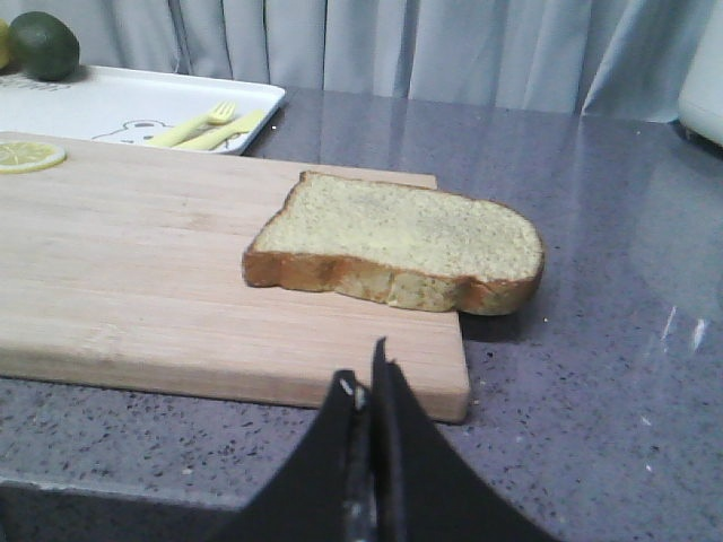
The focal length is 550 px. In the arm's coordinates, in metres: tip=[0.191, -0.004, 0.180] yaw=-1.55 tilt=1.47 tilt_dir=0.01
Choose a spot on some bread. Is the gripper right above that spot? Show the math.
Bread: at (401, 239)
Where the gripper would land: below the picture
Error right in the picture ~ 0.019 m
Error up in the picture ~ 0.164 m
Picture right, in the arm's axes = (cos(yaw), sin(yaw)) = (cos(-1.55), sin(-1.55)) = (0.021, -1.000)
Picture up, in the arm's axes = (-sin(yaw), cos(yaw)) = (1.000, 0.021)
Move = error right * picture right + error up * picture up = 0.019 * (0.021, -1.000) + 0.164 * (1.000, 0.021) = (0.164, -0.016) m
Target = tip + move = (0.191, -0.004) + (0.164, -0.016) = (0.355, -0.020) m
Distance to move = sqrt(0.164**2 + (-0.016)**2) = 0.165 m
Lined up (within 0.02 m)? 0.165 >= 0.02, so no
